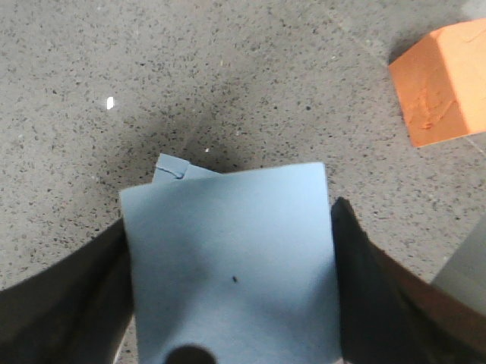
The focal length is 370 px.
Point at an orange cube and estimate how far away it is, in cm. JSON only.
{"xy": [439, 75], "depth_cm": 21.6}
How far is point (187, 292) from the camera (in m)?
0.10
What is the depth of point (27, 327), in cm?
6.3
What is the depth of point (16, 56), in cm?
25.5
